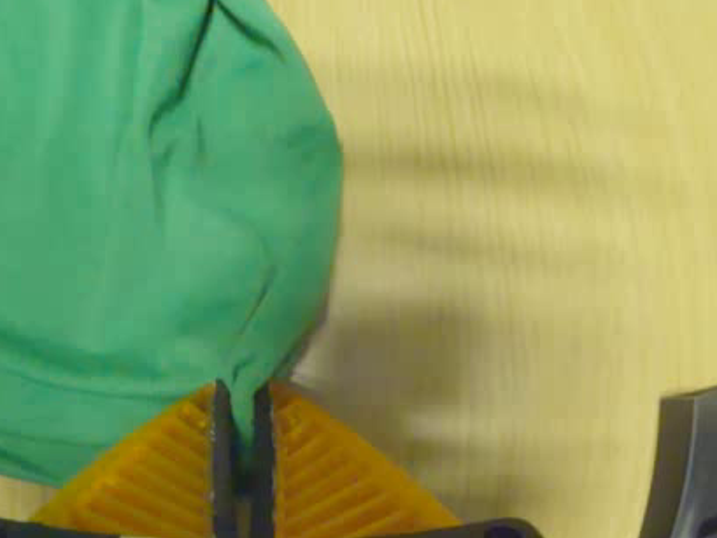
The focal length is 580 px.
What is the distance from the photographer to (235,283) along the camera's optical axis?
17.2 cm

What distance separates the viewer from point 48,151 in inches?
6.98

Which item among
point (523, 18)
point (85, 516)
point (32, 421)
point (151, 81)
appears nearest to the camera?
point (85, 516)

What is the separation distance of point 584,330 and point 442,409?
0.192ft

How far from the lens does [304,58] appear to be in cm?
20.0

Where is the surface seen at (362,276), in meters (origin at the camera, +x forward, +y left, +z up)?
(0.186, -0.001, -0.003)

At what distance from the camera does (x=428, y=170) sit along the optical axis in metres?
0.195

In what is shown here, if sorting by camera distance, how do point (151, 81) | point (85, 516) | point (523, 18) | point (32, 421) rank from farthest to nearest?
point (523, 18)
point (151, 81)
point (32, 421)
point (85, 516)

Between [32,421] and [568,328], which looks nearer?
[32,421]

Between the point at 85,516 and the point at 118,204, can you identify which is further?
the point at 118,204

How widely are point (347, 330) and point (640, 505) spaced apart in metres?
0.143

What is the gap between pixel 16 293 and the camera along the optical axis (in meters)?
0.166

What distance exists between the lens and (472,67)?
205 millimetres

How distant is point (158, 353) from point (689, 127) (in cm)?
23.3

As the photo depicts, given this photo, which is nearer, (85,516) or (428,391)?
(85,516)

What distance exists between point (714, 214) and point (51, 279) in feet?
0.844

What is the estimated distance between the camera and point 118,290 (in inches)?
6.73

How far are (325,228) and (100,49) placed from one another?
0.121 m

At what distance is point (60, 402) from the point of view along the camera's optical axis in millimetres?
161

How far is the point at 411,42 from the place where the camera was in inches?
8.08

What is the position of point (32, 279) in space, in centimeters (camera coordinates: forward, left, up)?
(16.8, 10.9, -0.9)

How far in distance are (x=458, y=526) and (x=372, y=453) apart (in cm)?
4.0

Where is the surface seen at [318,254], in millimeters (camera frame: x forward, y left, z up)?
(179, 13, 5)
